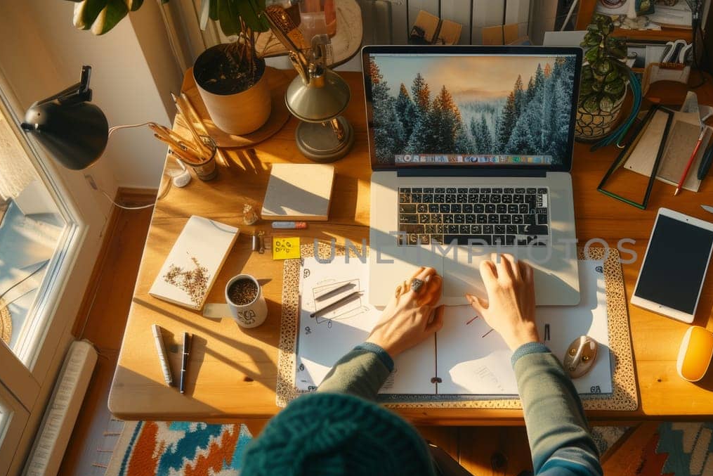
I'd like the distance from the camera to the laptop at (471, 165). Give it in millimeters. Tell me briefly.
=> The laptop at (471, 165) is at a depth of 1388mm.
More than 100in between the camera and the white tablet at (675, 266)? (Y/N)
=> N
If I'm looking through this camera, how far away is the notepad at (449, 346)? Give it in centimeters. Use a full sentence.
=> The camera sees the notepad at (449, 346) at a depth of 128.3cm.
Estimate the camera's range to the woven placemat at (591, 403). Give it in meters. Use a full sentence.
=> The estimated depth of the woven placemat at (591, 403) from the camera is 1.243m.
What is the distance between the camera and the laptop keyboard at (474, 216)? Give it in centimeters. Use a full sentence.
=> From the lens, the laptop keyboard at (474, 216) is about 137.2cm away.
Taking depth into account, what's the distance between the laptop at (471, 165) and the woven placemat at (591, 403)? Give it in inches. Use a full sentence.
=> A straight line from the laptop at (471, 165) to the woven placemat at (591, 403) would be 16.5in long.
